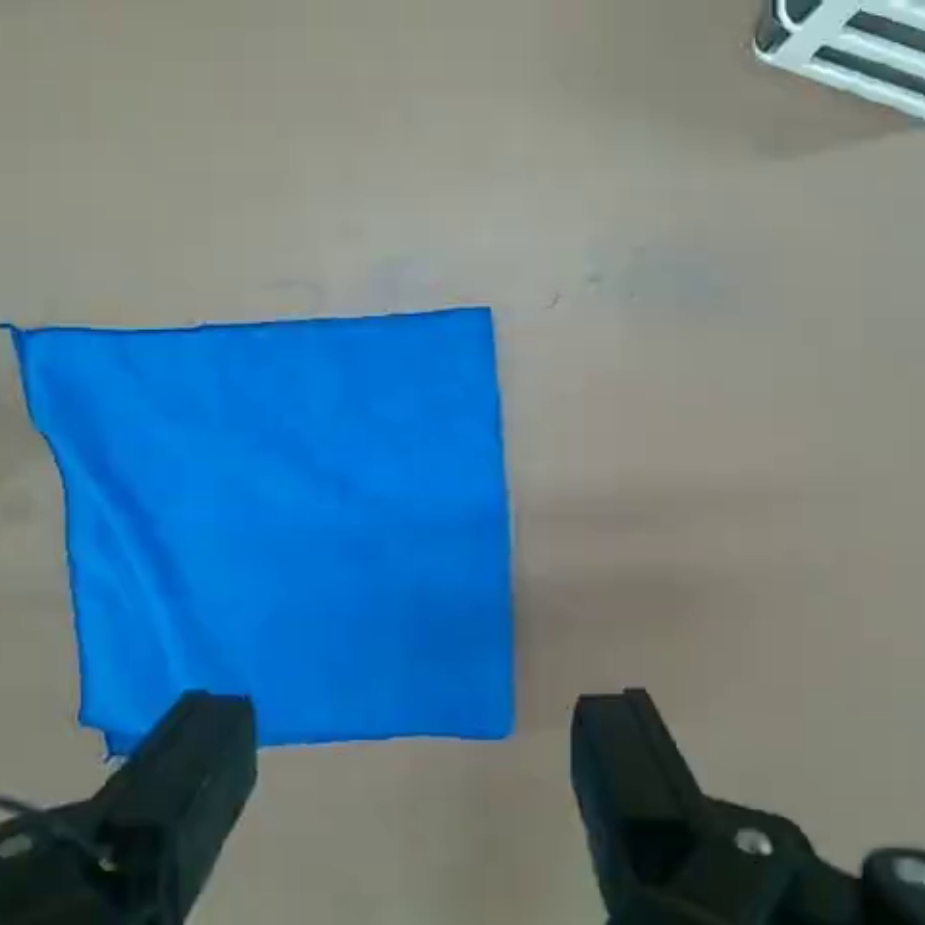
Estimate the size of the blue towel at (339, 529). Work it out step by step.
True size ≈ 36.3 cm
Edge pixels: (68, 542), (507, 521)
Apparent size = √((507 - 68)² + (542 - 521)²) = 440 px
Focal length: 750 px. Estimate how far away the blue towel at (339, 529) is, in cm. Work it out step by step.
Distance = focal length · true size / apparent size = 750 · 36.3 / 440 = 61.9 cm
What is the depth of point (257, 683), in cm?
62.7
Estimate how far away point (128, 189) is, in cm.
58.1
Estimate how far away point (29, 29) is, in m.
0.567
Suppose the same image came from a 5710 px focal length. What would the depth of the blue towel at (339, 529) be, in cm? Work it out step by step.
Distance = focal length · true size / apparent size = 5710 · 36.3 / 440 = 471.1 cm
